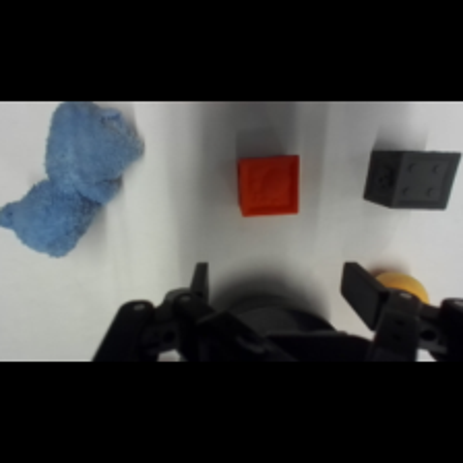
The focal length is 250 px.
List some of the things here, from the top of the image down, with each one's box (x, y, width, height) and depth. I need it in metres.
- blue cloth: [0, 101, 143, 155]; 0.227 m
- dark gray block: [364, 151, 97, 58]; 0.243 m
- red cube: [238, 155, 62, 62]; 0.241 m
- yellow ball: [376, 273, 54, 31]; 0.285 m

